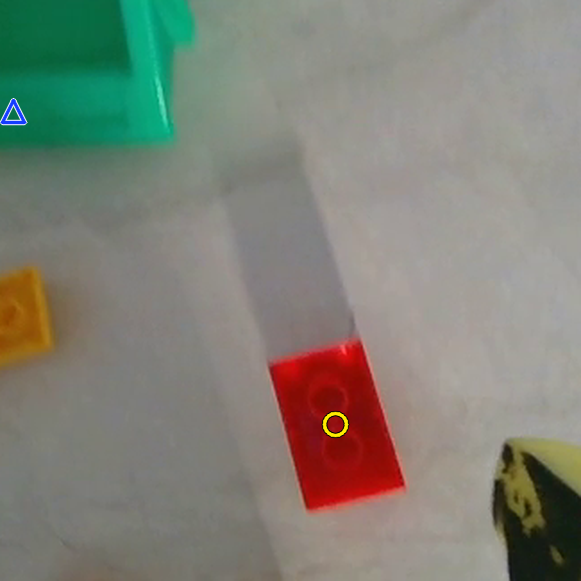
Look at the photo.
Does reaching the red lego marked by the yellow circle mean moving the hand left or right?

right

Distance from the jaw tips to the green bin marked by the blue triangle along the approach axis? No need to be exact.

19cm

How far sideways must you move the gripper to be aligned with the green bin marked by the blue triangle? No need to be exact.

7cm left

